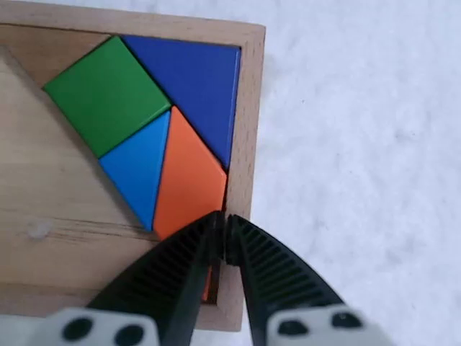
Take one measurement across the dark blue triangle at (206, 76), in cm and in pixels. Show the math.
Physical size ≈ 3.6 cm
Endpoints: (173, 103), (240, 49)
Size in pixels = √((240 − 173)² + (103 − 49)²) = 86 px
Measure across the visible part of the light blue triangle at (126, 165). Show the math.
Physical size ≈ 2.5 cm
Endpoints: (98, 161), (160, 171)
Size in pixels = √((160 − 98)² + (171 − 161)²) = 63 px
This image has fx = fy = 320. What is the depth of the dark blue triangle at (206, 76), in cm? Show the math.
Depth = focal length × physical size ÷ size in pixels = 320 × 3.6 ÷ 86 = 13.4 cm
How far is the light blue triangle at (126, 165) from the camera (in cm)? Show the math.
Depth = focal length × physical size ÷ size in pixels = 320 × 2.5 ÷ 63 = 12.7 cm
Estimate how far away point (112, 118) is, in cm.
13.3
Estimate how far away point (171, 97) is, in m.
0.135
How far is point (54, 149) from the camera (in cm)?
13.5
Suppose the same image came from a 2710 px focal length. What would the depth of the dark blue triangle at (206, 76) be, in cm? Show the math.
Depth = focal length × physical size ÷ size in pixels = 2710 × 3.6 ÷ 86 = 113.4 cm
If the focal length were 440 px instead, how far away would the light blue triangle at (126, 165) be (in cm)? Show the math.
Depth = focal length × physical size ÷ size in pixels = 440 × 2.5 ÷ 63 = 17.5 cm
